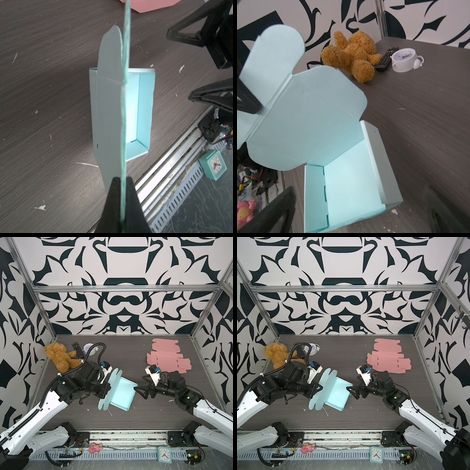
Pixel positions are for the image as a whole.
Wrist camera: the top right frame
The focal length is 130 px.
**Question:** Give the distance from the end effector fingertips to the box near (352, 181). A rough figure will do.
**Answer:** 14 centimetres

